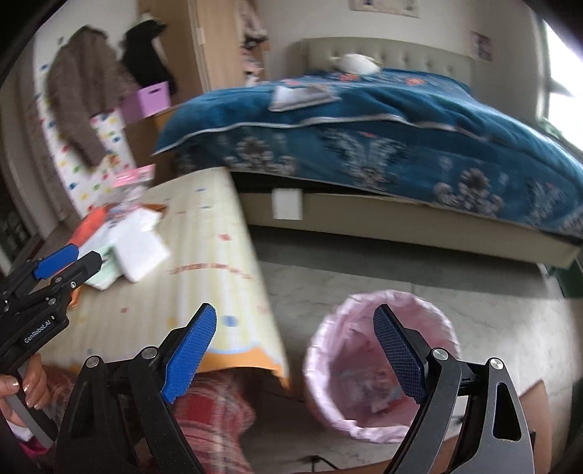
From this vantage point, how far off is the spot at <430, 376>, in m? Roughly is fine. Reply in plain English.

Measured from the camera, the spot at <430, 376> is 0.06 m away.

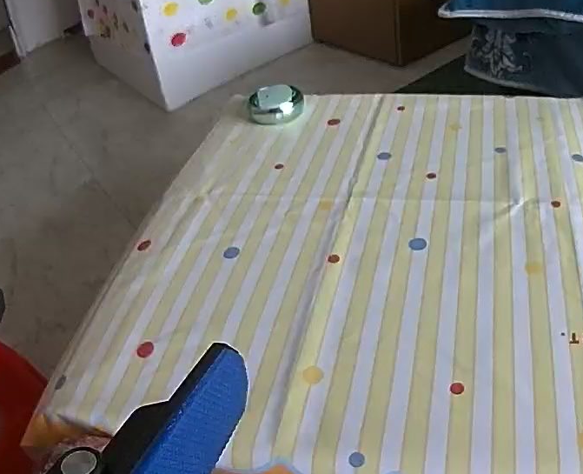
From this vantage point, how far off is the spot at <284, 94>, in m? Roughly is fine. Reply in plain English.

Measured from the camera, the spot at <284, 94> is 0.62 m away.

